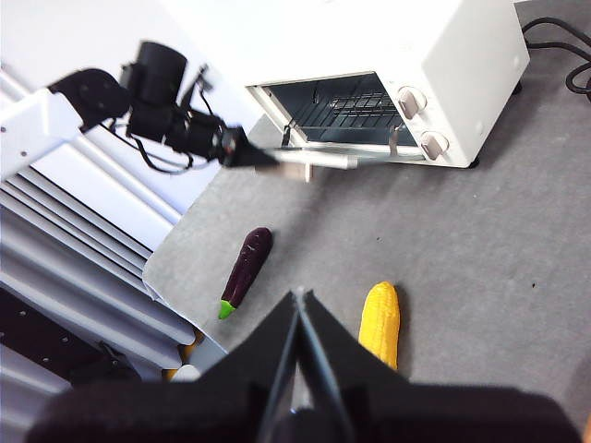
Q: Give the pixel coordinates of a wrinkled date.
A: Can't see any wrinkled date
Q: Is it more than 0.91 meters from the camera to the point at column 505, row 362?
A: No
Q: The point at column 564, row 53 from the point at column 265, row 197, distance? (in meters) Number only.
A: 0.55
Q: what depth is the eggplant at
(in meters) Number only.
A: 0.68
